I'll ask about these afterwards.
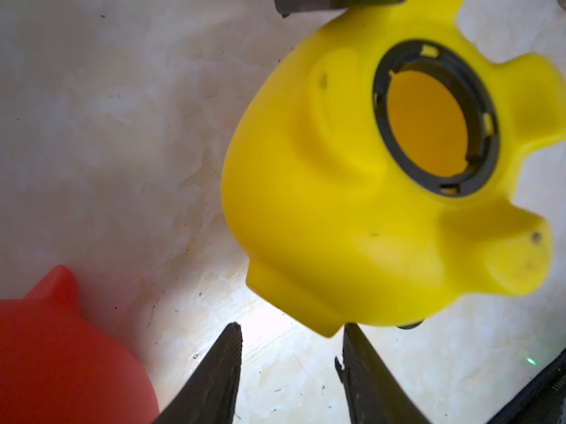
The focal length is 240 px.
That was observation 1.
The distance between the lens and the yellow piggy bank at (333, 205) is 6.3 centimetres.
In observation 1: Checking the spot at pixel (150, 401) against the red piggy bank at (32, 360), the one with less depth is the red piggy bank at (32, 360).
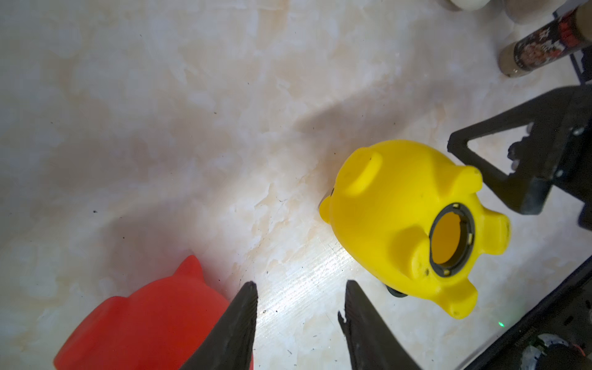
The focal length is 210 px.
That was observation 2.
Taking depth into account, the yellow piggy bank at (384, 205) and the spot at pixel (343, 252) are 11.4 centimetres apart.
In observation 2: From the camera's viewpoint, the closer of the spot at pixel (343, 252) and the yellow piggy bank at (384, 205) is the yellow piggy bank at (384, 205).
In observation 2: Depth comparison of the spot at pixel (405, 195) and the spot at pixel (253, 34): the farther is the spot at pixel (253, 34).
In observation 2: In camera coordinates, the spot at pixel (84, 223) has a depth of 18.1 centimetres.
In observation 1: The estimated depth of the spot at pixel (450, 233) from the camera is 6.3 centimetres.
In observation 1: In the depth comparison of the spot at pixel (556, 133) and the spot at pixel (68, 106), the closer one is the spot at pixel (556, 133).
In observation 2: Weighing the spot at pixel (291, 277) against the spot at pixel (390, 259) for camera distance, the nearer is the spot at pixel (390, 259).
